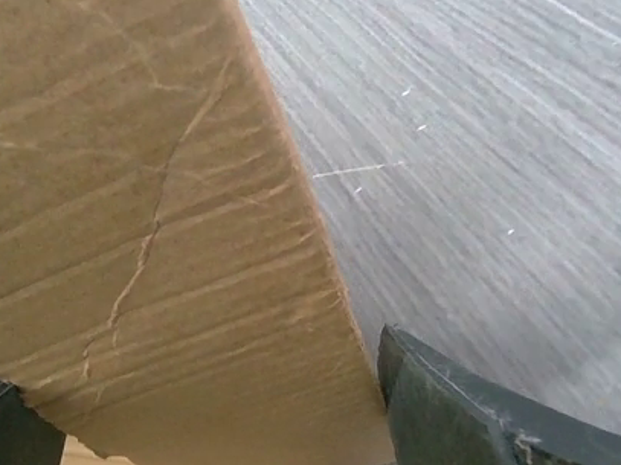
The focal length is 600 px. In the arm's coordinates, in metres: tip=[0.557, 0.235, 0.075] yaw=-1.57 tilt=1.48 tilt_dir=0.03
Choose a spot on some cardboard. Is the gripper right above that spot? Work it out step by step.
Cardboard: at (20, 130)
Going straight down, the gripper lands at: (284, 416)
Offset right in the image ≈ 0.009 m, ignoring height (the point only appears left of the landing spot because of the viewpoint)
Offset up in the image ≈ -0.019 m, ignoring height (the point only appears above the landing spot because of the viewpoint)
Image right, in the arm's axes = (cos(yaw), sin(yaw)) = (cos(-1.57), sin(-1.57)) = (0.001, -1.000)
Image up, in the arm's axes = (-sin(yaw), cos(yaw)) = (1.000, 0.001)
Move = offset right × image right + offset up × image up = 0.009 × (0.001, -1.000) + (-0.019) × (1.000, 0.001) = (-0.019, -0.009) m
New position = tip + move = (0.557, 0.235) + (-0.019, -0.009) = (0.538, 0.226) m
Length of the move = √((-0.019)² + (-0.009)²) = 0.021 m
Lined up (within 0.02 m)? 0.021 ≥ 0.02, so no
